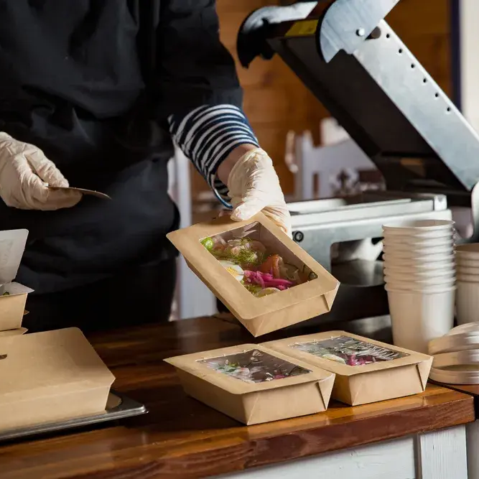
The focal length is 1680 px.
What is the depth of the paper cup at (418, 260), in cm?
229.2
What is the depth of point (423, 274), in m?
2.297
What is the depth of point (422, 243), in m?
2.285
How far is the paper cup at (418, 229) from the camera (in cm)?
229.2
